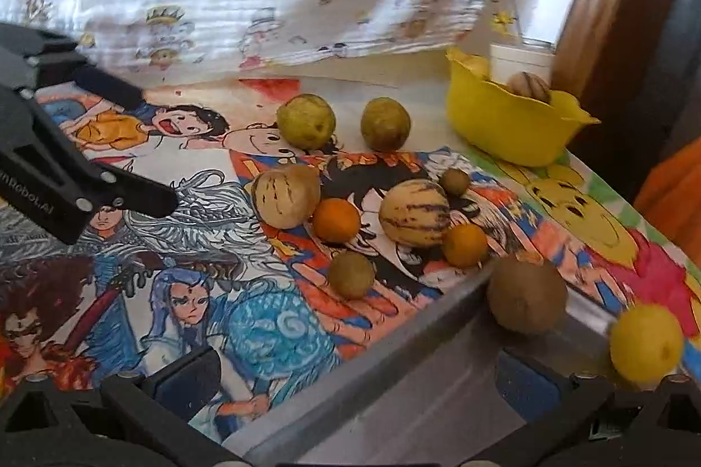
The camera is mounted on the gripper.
Prompt: Looking at this image, is the yellow plastic bowl at pixel [524, 131] placed to the right or the left of the striped melon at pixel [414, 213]?
Response: right

Prompt: in the photo, does the metal tray at pixel [420, 398] have to go down or up to get to the yellow plastic bowl at pixel [524, 131]?
Response: up

Prompt: Does moving the yellow plastic bowl at pixel [524, 131] to where the metal tray at pixel [420, 398] is mean moving it farther from the camera or closer to the camera?
Response: closer

